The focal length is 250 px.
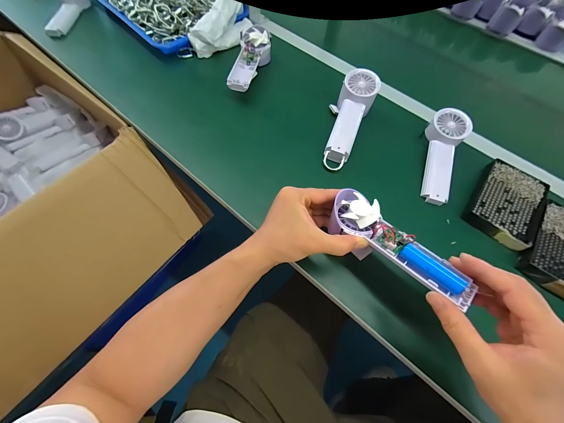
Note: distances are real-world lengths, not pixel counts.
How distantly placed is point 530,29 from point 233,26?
0.76 meters

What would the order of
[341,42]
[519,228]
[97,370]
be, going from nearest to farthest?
1. [97,370]
2. [519,228]
3. [341,42]

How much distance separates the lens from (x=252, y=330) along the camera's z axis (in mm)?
452

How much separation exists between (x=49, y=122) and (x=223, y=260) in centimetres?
69.1

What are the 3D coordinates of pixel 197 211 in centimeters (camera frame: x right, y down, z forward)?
(-16.5, 0.0, 49.9)

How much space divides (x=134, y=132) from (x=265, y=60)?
0.980ft

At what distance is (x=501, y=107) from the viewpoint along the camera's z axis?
0.67 m

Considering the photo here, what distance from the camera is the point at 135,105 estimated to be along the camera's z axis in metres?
0.47

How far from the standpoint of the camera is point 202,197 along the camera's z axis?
1.659 ft

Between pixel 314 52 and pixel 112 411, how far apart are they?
698 millimetres

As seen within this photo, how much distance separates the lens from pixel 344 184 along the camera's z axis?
469mm

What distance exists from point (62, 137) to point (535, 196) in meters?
0.99

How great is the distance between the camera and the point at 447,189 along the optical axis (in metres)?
0.41

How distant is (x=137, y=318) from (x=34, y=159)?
22.01 inches

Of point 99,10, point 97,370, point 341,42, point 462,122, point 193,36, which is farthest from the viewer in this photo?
point 341,42

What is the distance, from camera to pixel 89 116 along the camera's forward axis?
0.65 metres

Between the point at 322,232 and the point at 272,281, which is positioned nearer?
the point at 322,232

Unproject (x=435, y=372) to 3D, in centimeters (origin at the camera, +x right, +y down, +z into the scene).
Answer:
(18.4, 19.2, 30.4)

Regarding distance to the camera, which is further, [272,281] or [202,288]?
[272,281]

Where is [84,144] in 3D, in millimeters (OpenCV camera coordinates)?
(-486, -165, 623)

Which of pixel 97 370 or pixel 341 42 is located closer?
pixel 97 370

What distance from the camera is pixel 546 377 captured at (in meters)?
0.20

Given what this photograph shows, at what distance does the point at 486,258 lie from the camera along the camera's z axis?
37.5 cm
